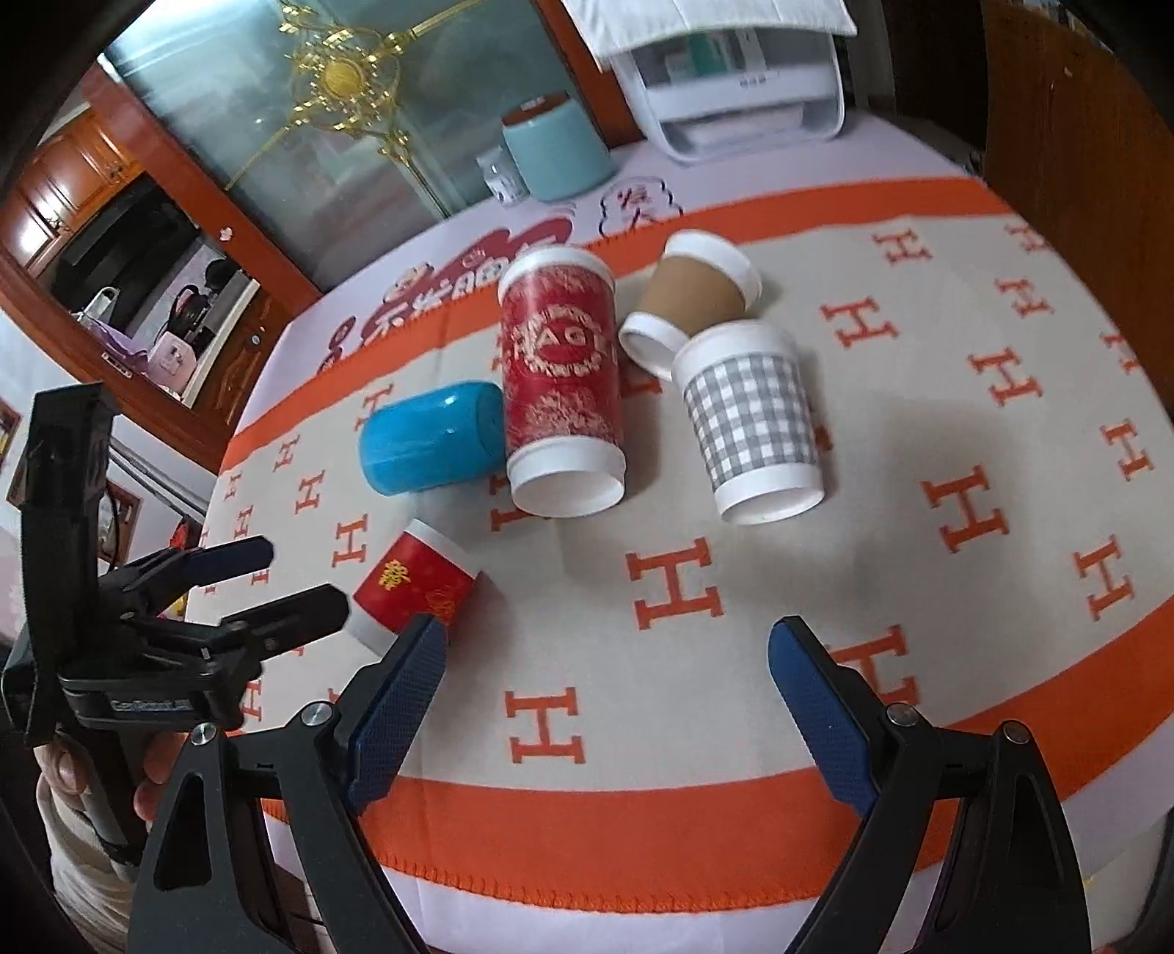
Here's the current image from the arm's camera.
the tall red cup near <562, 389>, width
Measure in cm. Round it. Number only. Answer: 7
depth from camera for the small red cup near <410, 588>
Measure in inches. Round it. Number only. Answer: 9
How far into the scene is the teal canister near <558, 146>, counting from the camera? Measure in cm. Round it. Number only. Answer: 41
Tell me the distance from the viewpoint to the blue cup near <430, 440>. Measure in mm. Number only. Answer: 280
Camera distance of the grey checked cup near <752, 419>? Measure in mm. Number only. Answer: 196
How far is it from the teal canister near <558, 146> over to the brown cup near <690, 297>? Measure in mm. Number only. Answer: 355
